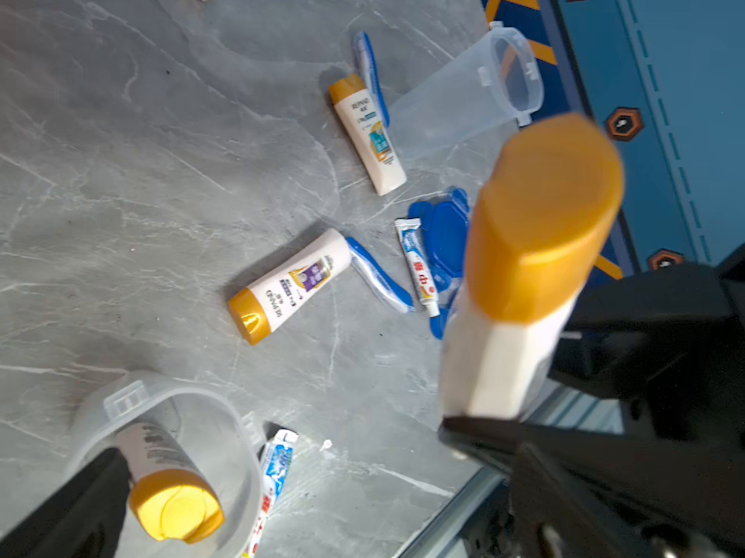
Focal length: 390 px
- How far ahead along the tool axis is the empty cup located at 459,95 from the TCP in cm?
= 32.2
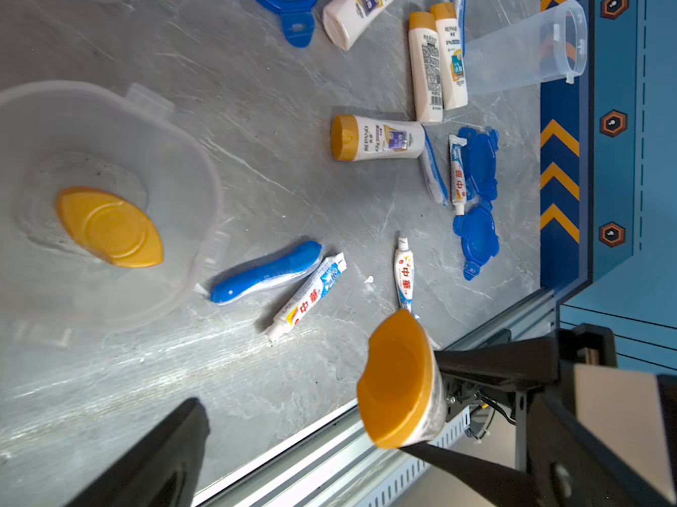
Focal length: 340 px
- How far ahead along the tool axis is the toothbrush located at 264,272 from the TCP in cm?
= 18.0
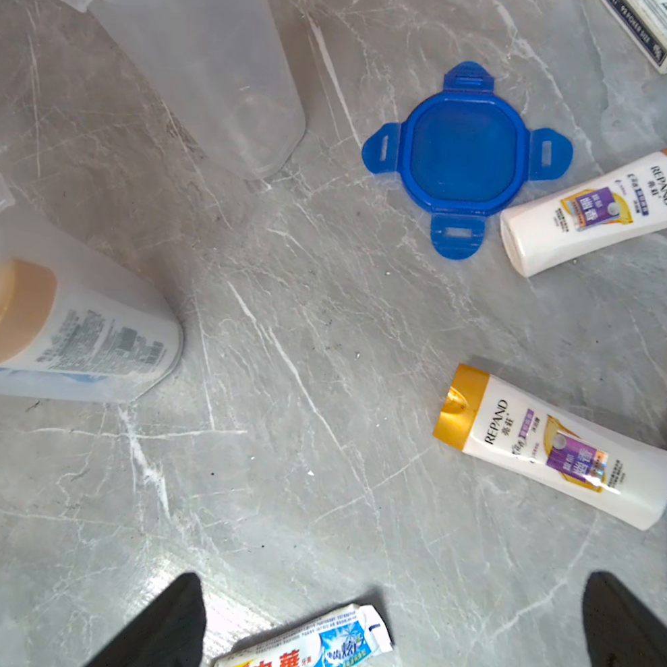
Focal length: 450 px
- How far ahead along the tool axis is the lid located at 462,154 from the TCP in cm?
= 25.0
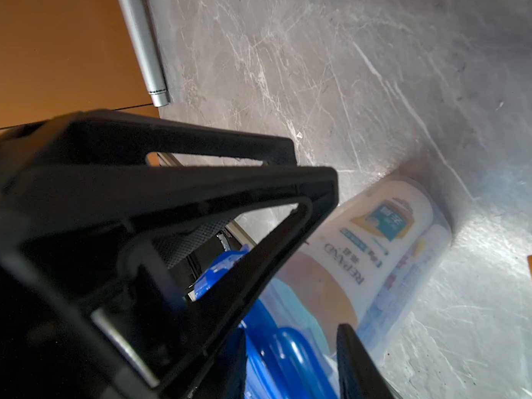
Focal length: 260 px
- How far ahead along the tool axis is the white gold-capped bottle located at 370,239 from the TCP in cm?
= 4.9
